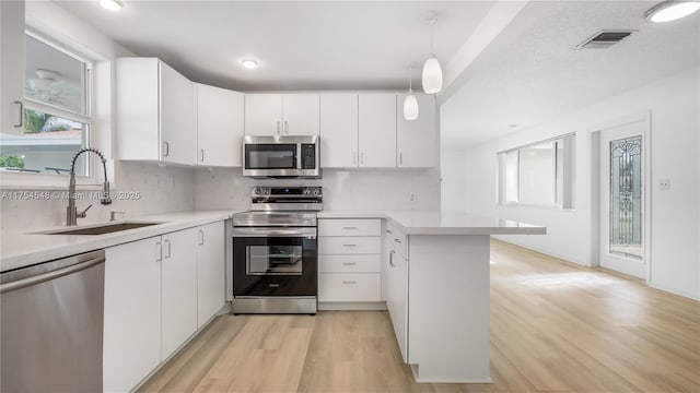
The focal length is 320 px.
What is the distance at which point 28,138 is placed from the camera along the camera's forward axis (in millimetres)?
1919

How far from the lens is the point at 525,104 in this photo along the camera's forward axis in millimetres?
4621

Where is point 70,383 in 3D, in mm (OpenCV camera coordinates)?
(-1049, 704, 1203)

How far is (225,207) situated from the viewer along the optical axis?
358cm

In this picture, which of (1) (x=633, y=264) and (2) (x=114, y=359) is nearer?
(2) (x=114, y=359)

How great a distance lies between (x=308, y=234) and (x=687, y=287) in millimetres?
3946

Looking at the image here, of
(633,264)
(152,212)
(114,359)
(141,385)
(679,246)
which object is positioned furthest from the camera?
(633,264)

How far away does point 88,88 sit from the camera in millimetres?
2379

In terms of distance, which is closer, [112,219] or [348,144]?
[112,219]

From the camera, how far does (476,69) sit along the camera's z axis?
2.62 metres

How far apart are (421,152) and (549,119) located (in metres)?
3.72

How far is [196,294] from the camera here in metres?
2.33

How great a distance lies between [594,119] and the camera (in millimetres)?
4676

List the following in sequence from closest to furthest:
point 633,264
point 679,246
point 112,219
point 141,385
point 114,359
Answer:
point 114,359, point 141,385, point 112,219, point 679,246, point 633,264

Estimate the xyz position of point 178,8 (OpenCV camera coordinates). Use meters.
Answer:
(-1.12, -1.23, 2.09)

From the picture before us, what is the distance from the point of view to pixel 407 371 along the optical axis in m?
1.97

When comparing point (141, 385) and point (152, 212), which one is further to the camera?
point (152, 212)

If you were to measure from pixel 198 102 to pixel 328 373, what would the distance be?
2.58m

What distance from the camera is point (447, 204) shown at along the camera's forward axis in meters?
9.92

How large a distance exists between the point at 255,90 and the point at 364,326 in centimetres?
280

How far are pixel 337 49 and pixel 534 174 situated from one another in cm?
553

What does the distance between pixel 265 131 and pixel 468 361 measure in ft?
8.79

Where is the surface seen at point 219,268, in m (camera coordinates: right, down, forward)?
(-1.12, 0.62, 2.75)
